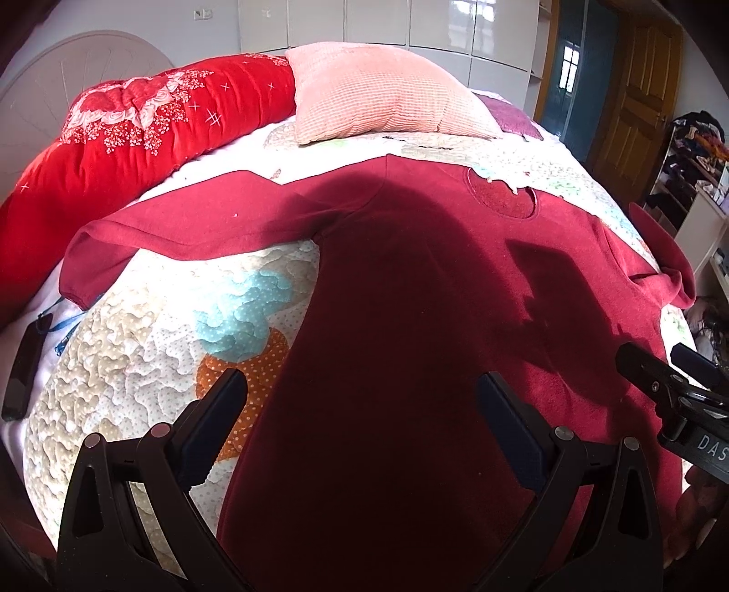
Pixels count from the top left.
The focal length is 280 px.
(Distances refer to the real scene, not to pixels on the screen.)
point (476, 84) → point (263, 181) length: 1958 mm
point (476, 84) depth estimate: 1392 mm
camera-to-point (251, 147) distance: 441 mm
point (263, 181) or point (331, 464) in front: point (331, 464)
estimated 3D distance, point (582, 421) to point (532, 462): 128 mm
